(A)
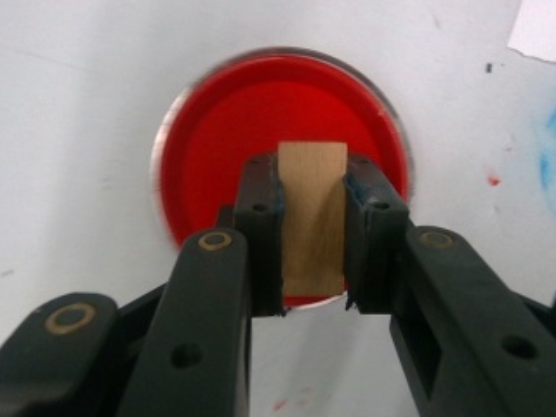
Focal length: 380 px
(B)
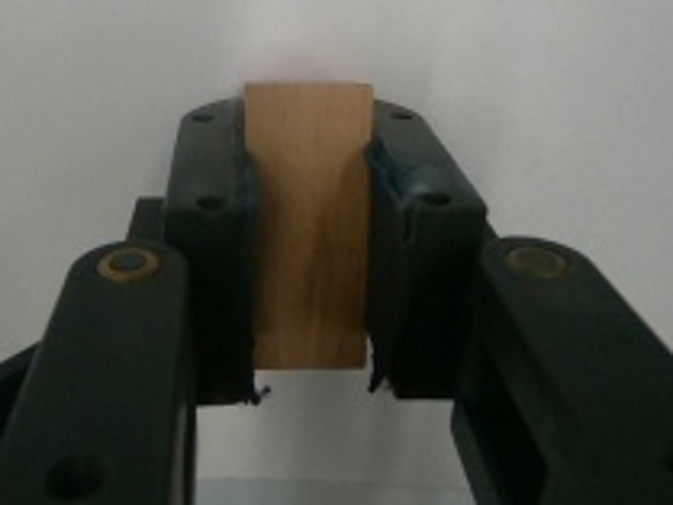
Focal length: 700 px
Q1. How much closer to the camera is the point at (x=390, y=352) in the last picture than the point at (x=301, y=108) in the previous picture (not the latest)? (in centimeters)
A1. 2 cm

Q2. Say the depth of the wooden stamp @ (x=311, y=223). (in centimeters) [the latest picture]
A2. roughly 9 cm

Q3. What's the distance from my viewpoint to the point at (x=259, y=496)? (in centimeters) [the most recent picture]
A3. roughly 12 cm

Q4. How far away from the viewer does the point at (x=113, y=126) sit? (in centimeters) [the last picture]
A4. roughly 10 cm

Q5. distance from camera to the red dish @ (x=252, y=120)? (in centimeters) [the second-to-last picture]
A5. roughly 11 cm

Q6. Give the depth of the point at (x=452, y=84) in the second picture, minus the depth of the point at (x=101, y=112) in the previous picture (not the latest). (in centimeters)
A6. -3 cm

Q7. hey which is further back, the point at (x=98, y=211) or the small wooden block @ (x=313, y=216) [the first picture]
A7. the point at (x=98, y=211)

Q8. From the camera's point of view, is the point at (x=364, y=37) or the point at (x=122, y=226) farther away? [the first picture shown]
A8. the point at (x=122, y=226)

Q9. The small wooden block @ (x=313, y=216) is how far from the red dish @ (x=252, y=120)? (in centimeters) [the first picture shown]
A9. roughly 4 cm

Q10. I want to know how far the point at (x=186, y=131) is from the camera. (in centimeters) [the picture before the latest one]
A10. roughly 11 cm

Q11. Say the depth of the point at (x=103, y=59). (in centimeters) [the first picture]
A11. roughly 13 cm

